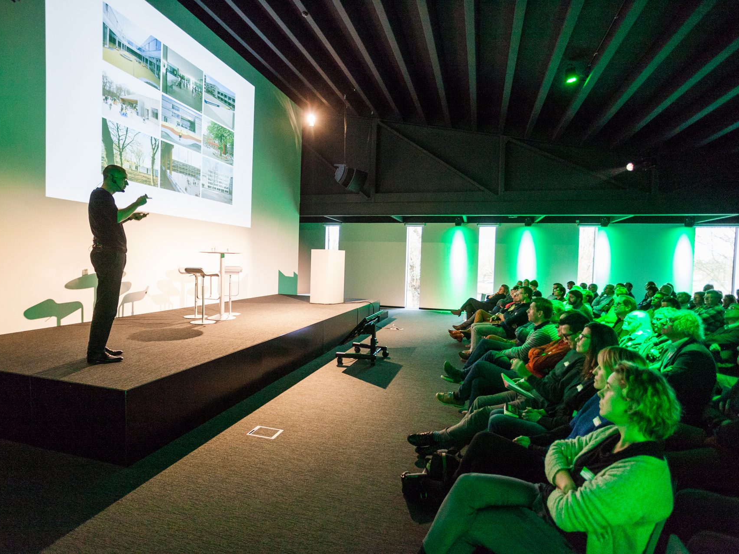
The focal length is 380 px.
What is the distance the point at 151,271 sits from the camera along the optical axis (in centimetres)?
492

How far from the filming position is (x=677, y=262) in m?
9.28

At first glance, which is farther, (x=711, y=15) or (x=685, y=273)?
(x=685, y=273)

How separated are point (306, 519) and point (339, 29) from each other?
6.18m

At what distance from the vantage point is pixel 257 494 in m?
1.92

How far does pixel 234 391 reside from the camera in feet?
10.5

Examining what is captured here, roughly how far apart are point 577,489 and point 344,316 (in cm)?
512

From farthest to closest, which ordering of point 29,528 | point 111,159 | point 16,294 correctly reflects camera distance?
point 111,159
point 16,294
point 29,528

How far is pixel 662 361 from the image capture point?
238 cm

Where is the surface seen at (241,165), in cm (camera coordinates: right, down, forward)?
(-223, -193, 654)

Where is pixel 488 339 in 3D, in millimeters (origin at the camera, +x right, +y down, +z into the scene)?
(1214, 644, 3935)

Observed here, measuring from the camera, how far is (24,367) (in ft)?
7.90

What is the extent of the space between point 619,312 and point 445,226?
266 inches

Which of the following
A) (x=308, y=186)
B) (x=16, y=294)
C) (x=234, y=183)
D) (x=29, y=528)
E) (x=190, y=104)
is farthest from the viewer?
(x=308, y=186)

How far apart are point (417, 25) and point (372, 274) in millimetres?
6769

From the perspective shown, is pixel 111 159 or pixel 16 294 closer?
pixel 16 294

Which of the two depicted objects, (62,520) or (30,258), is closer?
(62,520)

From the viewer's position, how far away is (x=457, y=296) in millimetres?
10421

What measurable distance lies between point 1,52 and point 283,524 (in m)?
4.41

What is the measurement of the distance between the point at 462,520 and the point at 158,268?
4.96 metres

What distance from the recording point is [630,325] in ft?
12.1

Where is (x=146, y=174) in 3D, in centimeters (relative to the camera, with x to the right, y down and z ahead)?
(-271, -125, 456)

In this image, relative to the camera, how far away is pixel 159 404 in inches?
93.9
